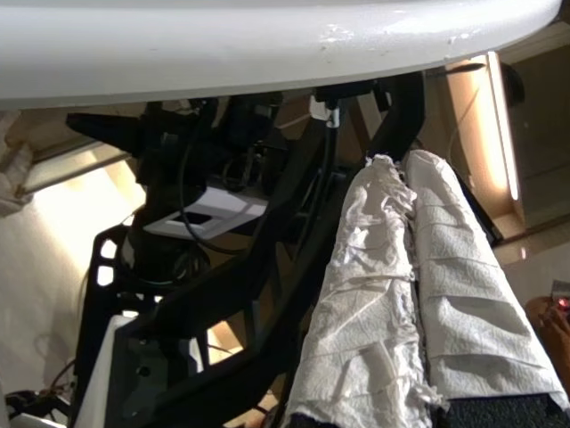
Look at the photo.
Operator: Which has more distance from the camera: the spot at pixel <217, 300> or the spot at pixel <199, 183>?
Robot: spot at pixel <199, 183>
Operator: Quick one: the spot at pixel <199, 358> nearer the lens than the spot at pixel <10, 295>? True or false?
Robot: true
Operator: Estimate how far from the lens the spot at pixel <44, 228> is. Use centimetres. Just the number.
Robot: 125.8
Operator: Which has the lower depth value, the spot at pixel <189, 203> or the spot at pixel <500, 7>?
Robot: spot at pixel <500, 7>
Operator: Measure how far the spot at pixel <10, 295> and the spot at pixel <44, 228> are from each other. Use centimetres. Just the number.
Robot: 19.7
